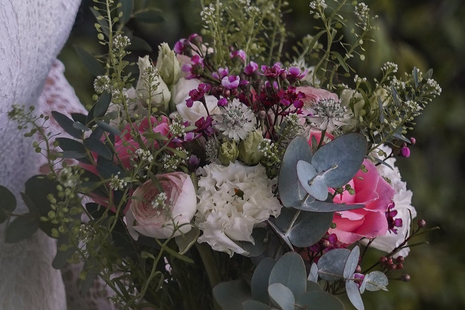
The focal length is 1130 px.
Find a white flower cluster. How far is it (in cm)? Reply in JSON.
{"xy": [233, 204], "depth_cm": 66.5}
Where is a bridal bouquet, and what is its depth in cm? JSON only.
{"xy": [229, 184], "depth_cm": 67.1}
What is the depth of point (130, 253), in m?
0.739
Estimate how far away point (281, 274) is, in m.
0.671
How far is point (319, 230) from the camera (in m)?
0.672
